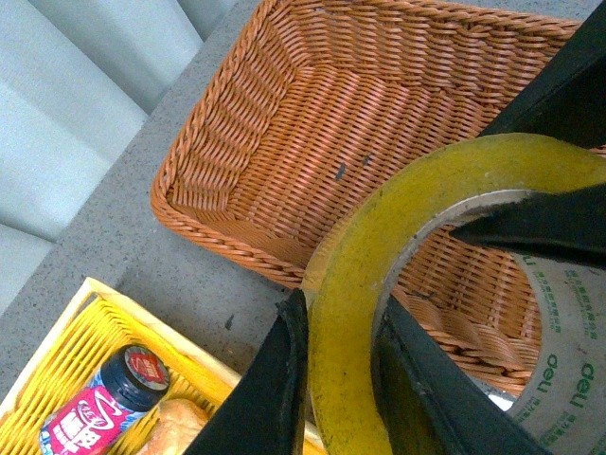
Operator: How far from the camera would you say point column 107, row 428 is?
Robot: Estimated at 25.1 cm.
Operator: Measure how far point column 369, row 370 and point column 355, row 199 are from each other.
Robot: Estimated: 23.2 cm.
Operator: Which lies at the greater depth: point column 115, row 218 or point column 119, row 320?
Robot: My answer is point column 115, row 218.
Operator: Is distance camera to point column 354, row 260 smaller than 5.3 cm? True or false?
Robot: False
Operator: Tell me the distance between point column 119, row 320 and point column 107, row 428.
Robot: My estimate is 7.4 cm.
